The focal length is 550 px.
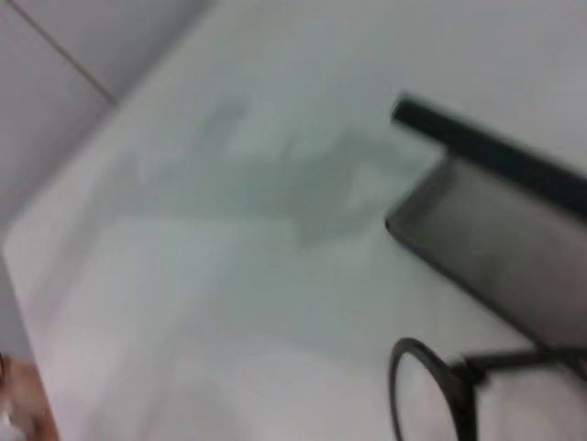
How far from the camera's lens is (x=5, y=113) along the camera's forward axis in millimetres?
598

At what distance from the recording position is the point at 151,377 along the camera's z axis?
39.9cm

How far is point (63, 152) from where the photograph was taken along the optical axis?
0.653 meters

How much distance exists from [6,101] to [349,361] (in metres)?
0.483

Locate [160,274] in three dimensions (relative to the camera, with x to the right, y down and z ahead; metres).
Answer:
(-0.115, 0.042, 0.459)

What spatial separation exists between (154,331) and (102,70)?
35.4 centimetres

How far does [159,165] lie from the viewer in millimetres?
555

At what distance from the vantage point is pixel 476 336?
29.4 centimetres

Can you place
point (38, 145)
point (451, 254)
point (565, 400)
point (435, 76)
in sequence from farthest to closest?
point (38, 145), point (435, 76), point (451, 254), point (565, 400)

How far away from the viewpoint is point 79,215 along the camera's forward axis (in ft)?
1.897

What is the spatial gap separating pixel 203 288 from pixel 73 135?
0.336 meters

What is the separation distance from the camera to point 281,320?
0.364 m

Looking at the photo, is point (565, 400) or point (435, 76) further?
point (435, 76)

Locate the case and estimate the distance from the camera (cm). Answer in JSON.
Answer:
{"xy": [500, 231], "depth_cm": 32.0}

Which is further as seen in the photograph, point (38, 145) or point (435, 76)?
point (38, 145)

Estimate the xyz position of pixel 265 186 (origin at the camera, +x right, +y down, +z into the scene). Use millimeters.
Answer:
(-28, -30, 448)

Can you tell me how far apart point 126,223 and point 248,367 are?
23.4cm

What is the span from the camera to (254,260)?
0.408 metres
